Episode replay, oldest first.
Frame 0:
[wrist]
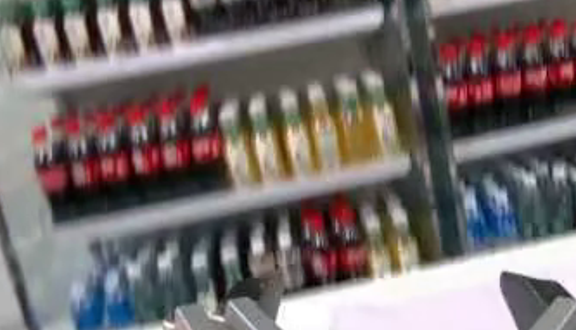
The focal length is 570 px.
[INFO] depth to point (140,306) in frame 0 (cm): 117.3
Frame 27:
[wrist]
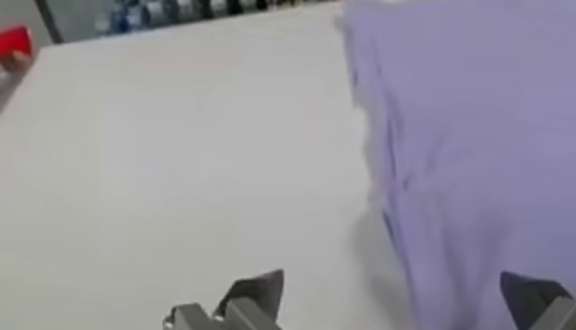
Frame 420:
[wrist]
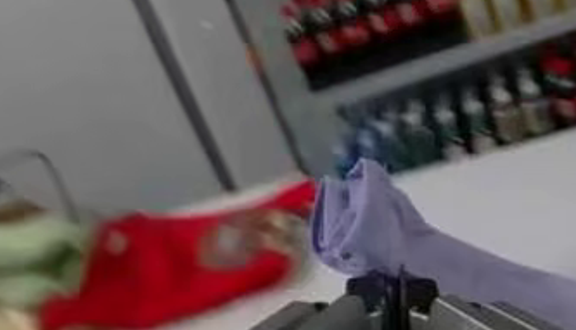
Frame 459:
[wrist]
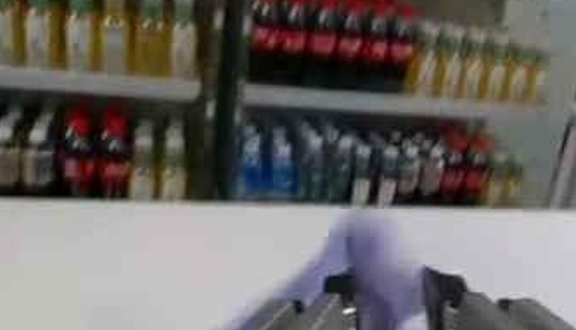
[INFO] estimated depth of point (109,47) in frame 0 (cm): 115.1
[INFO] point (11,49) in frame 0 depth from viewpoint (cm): 118.4
